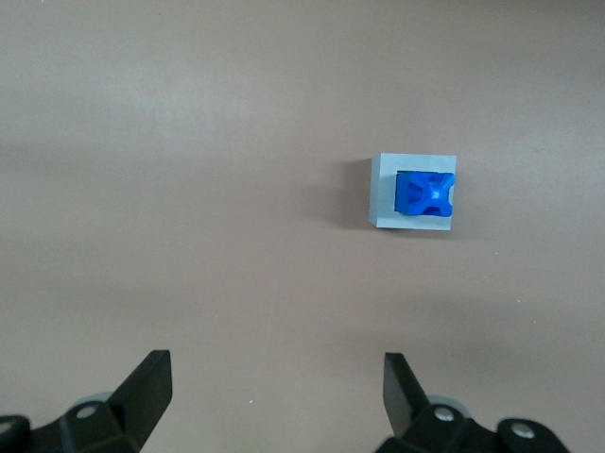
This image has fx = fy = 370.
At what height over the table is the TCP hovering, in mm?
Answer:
375
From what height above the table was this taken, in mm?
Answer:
523
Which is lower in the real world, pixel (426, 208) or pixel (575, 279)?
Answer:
pixel (575, 279)
